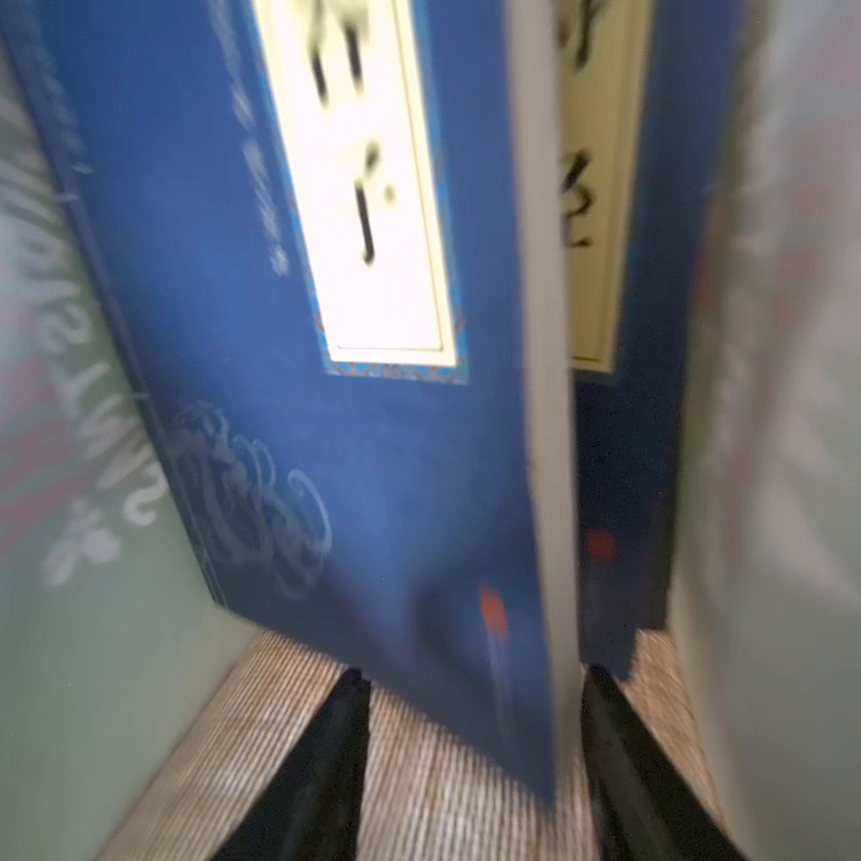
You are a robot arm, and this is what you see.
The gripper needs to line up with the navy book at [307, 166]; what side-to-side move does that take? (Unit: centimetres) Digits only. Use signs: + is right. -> -3.1
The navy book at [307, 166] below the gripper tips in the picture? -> no
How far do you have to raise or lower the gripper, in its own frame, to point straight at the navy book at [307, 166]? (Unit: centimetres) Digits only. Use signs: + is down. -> -8.8
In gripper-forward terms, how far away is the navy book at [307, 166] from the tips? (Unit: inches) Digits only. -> 1.1
